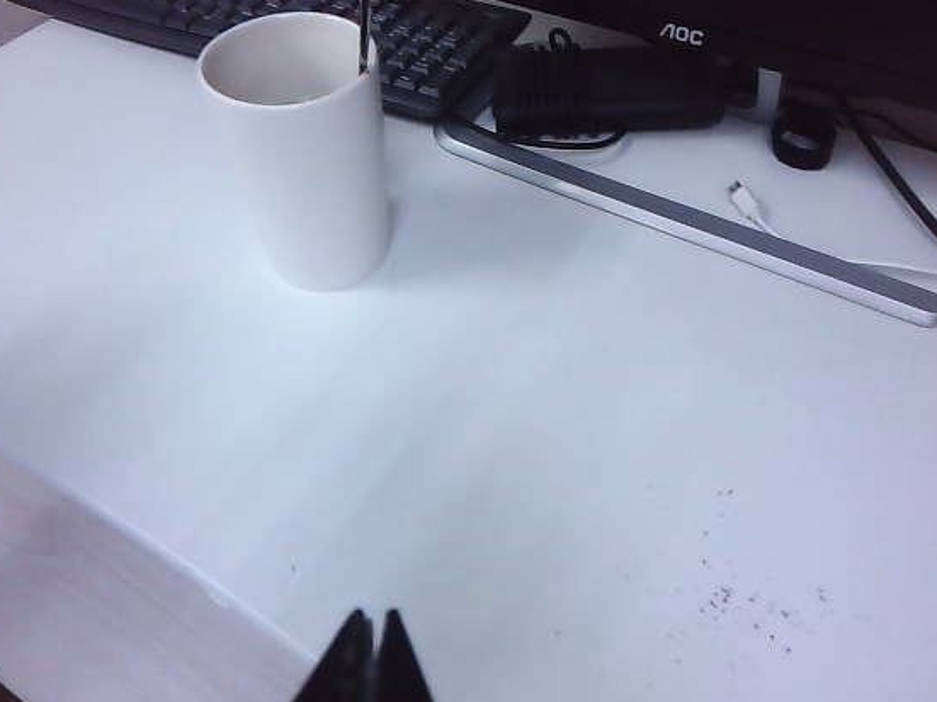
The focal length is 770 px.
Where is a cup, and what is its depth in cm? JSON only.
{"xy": [296, 113], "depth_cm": 34.0}
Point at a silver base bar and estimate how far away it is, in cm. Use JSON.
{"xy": [784, 257], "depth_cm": 42.4}
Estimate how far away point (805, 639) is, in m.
0.299
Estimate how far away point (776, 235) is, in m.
0.442
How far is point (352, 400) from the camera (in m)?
0.381
